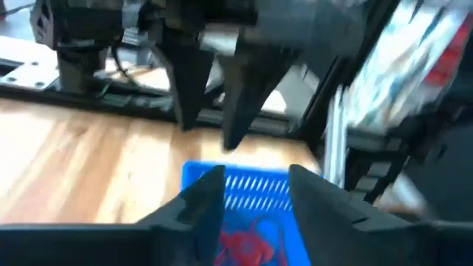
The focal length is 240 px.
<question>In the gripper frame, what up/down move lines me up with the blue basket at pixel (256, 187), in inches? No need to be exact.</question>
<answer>4 in down</answer>
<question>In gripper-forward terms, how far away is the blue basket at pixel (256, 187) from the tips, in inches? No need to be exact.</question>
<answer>5 in</answer>
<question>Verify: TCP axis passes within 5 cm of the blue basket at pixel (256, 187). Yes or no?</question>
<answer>No</answer>
